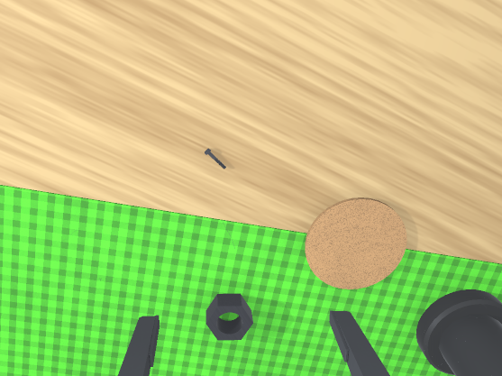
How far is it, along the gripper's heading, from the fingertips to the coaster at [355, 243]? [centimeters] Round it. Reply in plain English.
About 24 centimeters, forward only.
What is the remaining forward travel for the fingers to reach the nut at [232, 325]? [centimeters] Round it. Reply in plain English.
The nut at [232, 325] is 23 centimeters ahead.
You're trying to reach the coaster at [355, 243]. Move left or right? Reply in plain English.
Going by the photo, right.
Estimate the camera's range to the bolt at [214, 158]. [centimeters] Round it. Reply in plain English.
About 41 centimeters from the camera.
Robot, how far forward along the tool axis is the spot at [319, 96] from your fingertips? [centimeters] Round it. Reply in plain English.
About 24 centimeters.
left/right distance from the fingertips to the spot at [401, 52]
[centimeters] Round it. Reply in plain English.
For the spot at [401, 52]: 14 centimeters right.
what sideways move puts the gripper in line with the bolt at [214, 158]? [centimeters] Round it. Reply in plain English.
Estimate: 1 centimeter left.
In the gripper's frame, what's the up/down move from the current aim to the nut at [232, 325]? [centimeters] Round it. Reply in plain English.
Looks like 17 centimeters down.
